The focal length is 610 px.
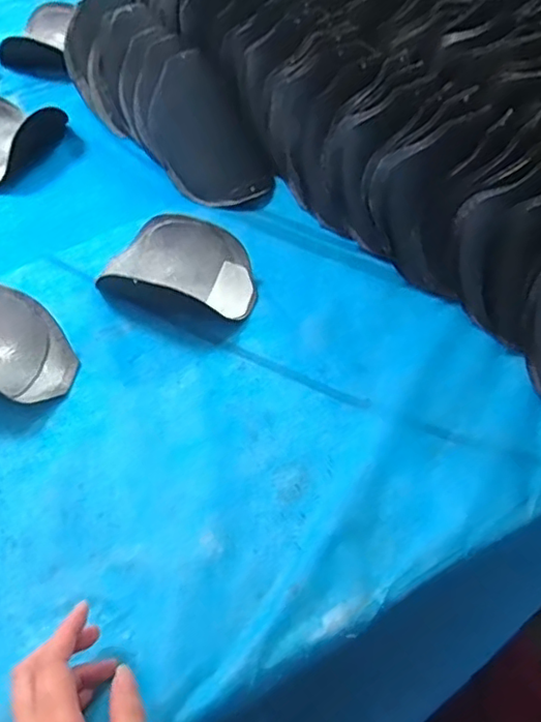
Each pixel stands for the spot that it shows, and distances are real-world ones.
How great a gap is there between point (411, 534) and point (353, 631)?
0.079 meters

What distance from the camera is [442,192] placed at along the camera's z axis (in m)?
0.488

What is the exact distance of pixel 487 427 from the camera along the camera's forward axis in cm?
46.5

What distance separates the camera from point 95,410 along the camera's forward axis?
471mm

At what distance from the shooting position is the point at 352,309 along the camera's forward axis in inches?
21.54

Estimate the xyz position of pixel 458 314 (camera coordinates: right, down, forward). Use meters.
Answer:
(0.158, -0.036, 0.535)

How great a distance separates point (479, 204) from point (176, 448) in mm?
285

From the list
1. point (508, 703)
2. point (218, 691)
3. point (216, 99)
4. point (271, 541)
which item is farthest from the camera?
point (216, 99)

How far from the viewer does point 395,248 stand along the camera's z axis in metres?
0.547

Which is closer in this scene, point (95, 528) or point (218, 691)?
point (218, 691)

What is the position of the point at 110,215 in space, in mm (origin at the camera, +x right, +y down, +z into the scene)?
(-161, -143, 618)

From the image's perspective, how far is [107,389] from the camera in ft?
1.588

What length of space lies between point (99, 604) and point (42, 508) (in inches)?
3.38

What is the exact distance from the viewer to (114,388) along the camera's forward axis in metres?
0.485

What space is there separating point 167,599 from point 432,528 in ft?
0.616

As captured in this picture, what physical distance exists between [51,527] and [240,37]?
473 mm

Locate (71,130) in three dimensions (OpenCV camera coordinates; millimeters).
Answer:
(-227, -258, 711)

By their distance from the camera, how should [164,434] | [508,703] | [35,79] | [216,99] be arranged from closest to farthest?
1. [164,434]
2. [508,703]
3. [216,99]
4. [35,79]

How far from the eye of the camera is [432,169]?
1.585 feet

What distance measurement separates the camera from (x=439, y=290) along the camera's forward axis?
540mm

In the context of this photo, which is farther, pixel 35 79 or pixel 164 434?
pixel 35 79

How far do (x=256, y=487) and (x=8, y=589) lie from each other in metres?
0.182

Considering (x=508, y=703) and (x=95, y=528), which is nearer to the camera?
(x=95, y=528)
